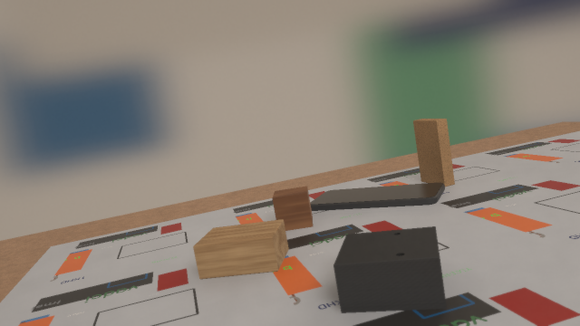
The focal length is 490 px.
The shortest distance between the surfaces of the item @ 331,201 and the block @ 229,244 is 13.3 centimetres.
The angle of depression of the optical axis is 8°.
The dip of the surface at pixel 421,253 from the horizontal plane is 0°.
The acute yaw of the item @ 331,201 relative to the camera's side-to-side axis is 25°.
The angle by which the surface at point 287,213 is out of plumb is 0°.
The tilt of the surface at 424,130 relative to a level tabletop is 90°.
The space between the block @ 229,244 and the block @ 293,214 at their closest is 6.5 centimetres.
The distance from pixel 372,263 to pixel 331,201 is 28.4 centimetres.
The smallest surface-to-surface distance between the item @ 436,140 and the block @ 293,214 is 16.9 centimetres.
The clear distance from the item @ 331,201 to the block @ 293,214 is 2.8 centimetres.
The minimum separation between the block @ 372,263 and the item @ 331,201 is 18.1 centimetres.
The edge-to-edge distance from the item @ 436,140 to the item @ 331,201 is 0.8 centimetres.
